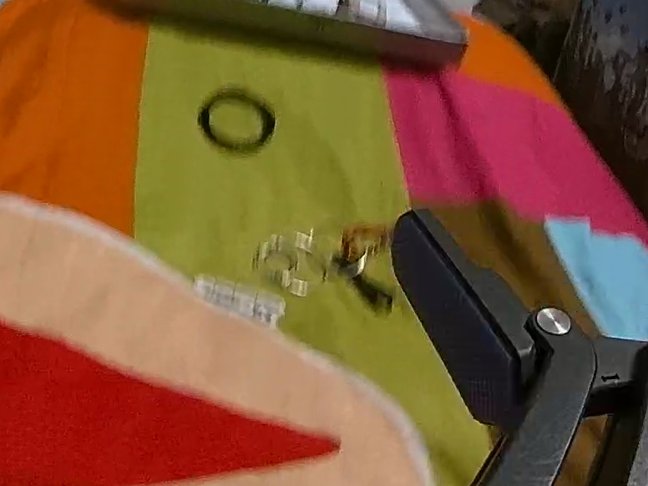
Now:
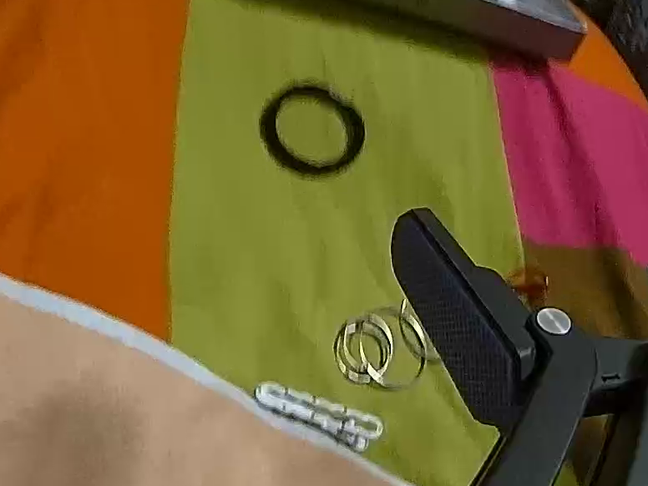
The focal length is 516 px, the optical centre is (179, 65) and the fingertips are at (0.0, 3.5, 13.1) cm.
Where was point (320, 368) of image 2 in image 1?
[240, 274]
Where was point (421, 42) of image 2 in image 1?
[324, 58]
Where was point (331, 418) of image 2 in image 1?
[248, 295]
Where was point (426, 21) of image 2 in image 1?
[327, 43]
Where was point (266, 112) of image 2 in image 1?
[202, 111]
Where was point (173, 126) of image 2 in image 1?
[136, 121]
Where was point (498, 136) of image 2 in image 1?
[388, 123]
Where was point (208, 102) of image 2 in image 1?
[161, 105]
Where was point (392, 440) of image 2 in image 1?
[298, 321]
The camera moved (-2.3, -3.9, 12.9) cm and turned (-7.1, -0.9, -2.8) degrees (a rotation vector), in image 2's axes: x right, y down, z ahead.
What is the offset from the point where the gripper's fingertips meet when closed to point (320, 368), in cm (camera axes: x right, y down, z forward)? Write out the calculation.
Match in image 1: (240, 274)
Lens distortion: too large to triangulate
Estimated depth ≈ 19.3 cm
Right of the camera ≈ 6.2 cm
Down from the camera ≈ 13.4 cm
From the fingertips = (right, down, depth) − fingertips = (6.2, 13.4, 19.3) − (0.0, 3.5, 13.1) = (6.2, 9.9, 6.2) cm
Would the fingertips close on that exact spot? no
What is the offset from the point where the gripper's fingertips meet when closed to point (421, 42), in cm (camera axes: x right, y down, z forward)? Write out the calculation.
Match in image 1: (324, 58)
Lens distortion: too large to triangulate
Estimated depth ≈ 31.8 cm
Right of the camera ≈ 16.2 cm
Down from the camera ≈ -1.6 cm
From the fingertips = (right, down, depth) − fingertips = (16.2, -1.6, 31.8) − (0.0, 3.5, 13.1) = (16.2, -5.1, 18.7) cm
Would the fingertips close on that exact spot? no
